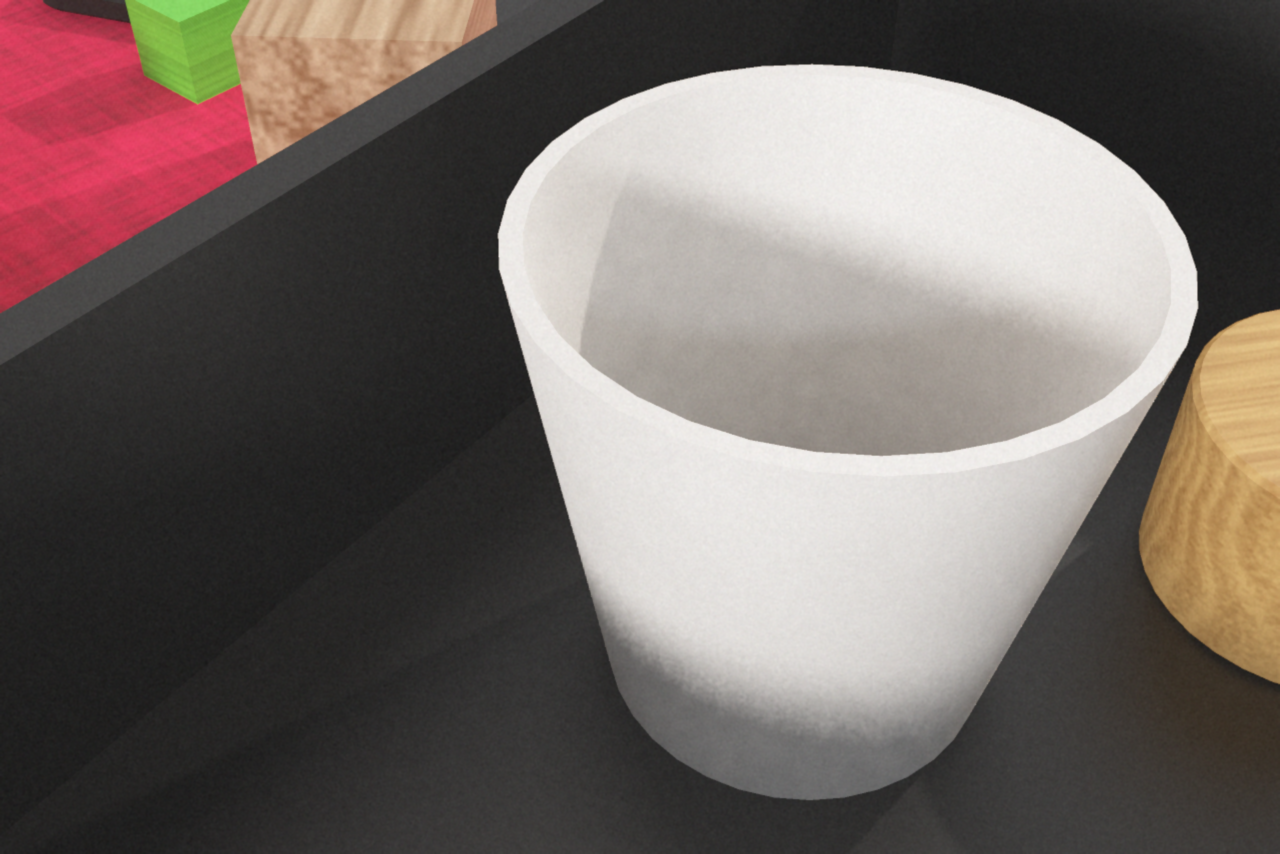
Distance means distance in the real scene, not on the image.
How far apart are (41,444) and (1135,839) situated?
0.16 metres

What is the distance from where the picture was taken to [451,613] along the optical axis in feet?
0.78

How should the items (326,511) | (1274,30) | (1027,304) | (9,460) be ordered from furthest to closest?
(1274,30), (326,511), (1027,304), (9,460)

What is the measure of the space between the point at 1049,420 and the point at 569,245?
0.240ft

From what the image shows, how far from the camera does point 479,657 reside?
0.762ft

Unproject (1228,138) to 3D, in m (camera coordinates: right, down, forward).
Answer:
(0.127, -0.062, 0.312)

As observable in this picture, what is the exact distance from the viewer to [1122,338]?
0.615 ft

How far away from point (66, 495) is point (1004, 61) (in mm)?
234

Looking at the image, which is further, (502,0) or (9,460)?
(502,0)

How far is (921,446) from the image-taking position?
0.774ft

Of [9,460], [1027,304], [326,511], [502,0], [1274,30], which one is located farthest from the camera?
[502,0]

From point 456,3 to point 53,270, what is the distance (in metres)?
0.10

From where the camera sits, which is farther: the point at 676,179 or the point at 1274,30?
the point at 1274,30

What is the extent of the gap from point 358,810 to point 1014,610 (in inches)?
3.88

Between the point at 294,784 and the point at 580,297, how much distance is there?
0.08 m

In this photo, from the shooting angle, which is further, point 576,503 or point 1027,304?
point 1027,304

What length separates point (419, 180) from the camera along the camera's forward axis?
0.736 feet

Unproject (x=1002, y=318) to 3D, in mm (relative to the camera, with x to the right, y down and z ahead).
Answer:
(54, -16, 215)

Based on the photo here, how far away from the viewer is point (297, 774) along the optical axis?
0.709 feet

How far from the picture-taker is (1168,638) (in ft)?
0.77

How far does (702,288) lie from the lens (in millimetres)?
225

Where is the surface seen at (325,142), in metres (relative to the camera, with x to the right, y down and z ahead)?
(-0.046, -0.042, 0.211)

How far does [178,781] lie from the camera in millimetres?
215
